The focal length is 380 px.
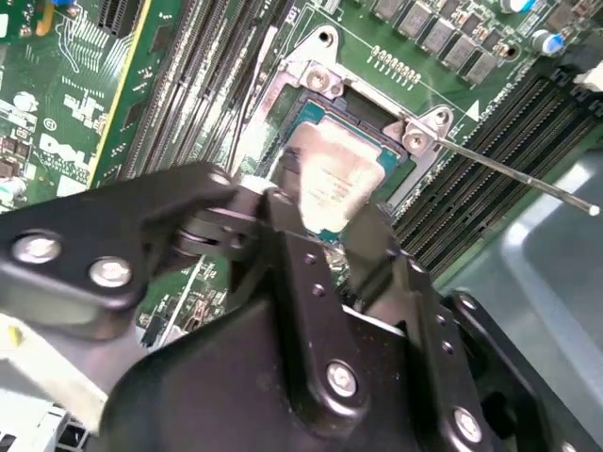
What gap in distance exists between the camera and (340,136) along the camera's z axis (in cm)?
14.9

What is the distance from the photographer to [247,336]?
0.068 metres

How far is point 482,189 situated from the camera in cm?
16.6

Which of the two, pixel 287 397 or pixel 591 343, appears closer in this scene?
pixel 287 397

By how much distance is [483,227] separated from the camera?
6.94 inches

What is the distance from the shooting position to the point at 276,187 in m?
0.117

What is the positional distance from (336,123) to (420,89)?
3.5cm

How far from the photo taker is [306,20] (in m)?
0.133

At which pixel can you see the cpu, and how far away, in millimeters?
(330,173), 157 millimeters

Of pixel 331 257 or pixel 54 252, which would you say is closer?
pixel 54 252

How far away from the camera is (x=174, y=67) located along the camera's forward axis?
14.0 cm

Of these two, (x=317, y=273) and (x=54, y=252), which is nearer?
(x=54, y=252)

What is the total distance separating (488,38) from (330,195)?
0.083 m

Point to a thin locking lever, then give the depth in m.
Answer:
(528, 180), 0.106 m

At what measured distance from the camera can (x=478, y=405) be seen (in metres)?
0.073

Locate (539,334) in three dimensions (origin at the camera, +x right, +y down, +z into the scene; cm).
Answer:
(9.2, 4.3, 14.2)

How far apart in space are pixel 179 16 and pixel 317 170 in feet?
0.248

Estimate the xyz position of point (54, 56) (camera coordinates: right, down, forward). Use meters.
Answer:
(-0.095, -0.064, 0.142)

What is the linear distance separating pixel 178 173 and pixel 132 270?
4.0 cm
